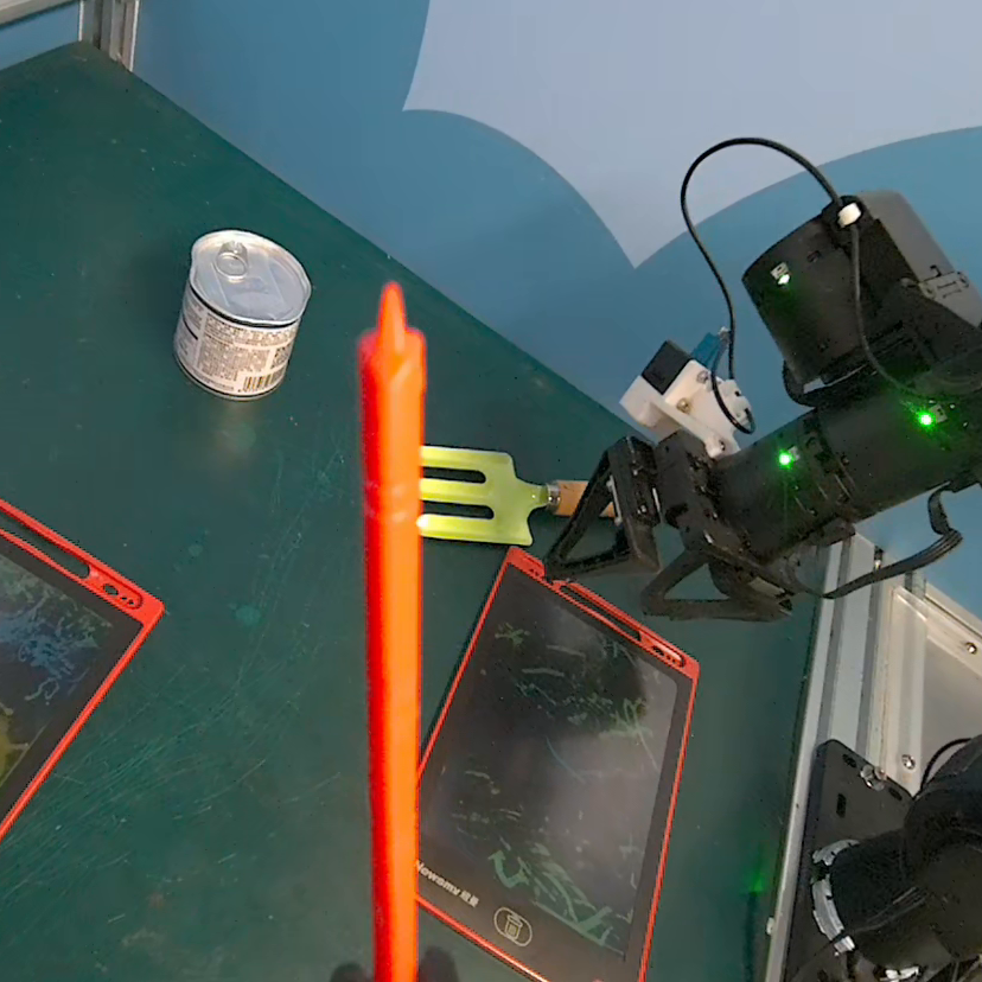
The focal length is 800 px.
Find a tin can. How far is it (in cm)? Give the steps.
Location: (246, 299)
Edges: (181, 303), (297, 326)
Size in the image = √((297 - 181)² + (326 - 303)²) = 118 px
True size ≈ 6.8 cm
Depth = focal length × true size / size in the image = 800 × 6.8 / 118 = 46.1 cm
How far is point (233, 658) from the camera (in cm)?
40.6
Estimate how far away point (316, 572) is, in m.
0.450
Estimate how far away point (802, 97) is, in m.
0.500
